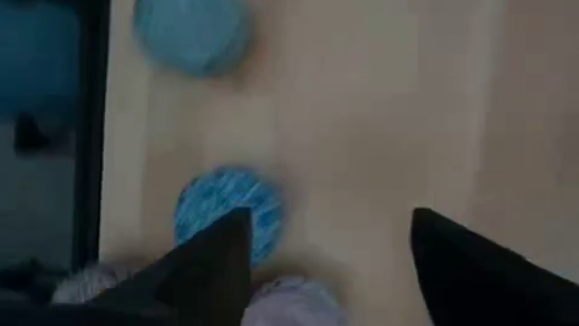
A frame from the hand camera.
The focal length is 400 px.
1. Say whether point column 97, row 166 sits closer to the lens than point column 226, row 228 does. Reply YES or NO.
NO
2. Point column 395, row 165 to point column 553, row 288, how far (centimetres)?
17.7
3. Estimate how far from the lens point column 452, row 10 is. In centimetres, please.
22.4
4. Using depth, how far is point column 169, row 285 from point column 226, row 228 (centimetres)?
2.7
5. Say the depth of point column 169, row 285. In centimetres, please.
6.5
